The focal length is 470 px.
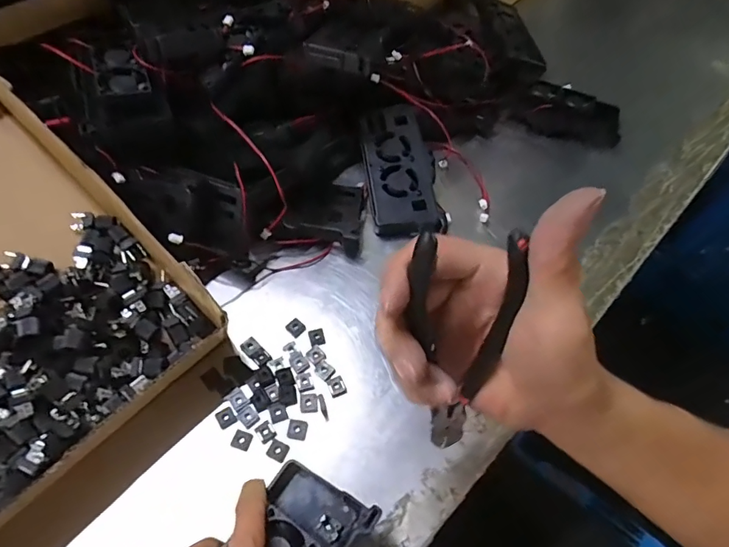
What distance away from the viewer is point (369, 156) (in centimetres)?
46.0

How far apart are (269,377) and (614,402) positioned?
0.24 metres

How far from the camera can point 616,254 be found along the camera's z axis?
433 mm

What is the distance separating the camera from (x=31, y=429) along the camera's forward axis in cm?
32.6

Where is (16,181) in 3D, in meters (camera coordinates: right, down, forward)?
(-0.318, -0.084, 0.431)

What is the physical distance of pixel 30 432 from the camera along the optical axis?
1.064 feet

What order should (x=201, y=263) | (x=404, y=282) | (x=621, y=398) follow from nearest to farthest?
(x=404, y=282), (x=621, y=398), (x=201, y=263)

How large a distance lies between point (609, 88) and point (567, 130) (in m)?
0.44

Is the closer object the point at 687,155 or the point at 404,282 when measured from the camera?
the point at 404,282

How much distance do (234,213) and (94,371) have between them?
0.516 ft

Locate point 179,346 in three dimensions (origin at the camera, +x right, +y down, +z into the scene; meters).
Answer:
(-0.142, 0.056, 0.360)

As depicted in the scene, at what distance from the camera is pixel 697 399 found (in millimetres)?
1038

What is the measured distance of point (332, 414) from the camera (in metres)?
0.35

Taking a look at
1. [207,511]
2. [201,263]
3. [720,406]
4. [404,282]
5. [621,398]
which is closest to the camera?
[404,282]

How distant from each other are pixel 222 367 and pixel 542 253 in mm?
274

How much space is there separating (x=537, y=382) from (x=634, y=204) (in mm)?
341

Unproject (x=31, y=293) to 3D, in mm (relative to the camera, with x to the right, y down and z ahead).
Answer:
(-240, 15, 339)

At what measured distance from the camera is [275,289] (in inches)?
16.46

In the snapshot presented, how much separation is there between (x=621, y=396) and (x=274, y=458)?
0.751 ft

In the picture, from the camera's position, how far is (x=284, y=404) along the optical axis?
35.6 cm

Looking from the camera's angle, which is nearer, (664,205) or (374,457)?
(374,457)

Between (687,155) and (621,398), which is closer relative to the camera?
(621,398)

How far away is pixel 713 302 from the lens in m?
1.00
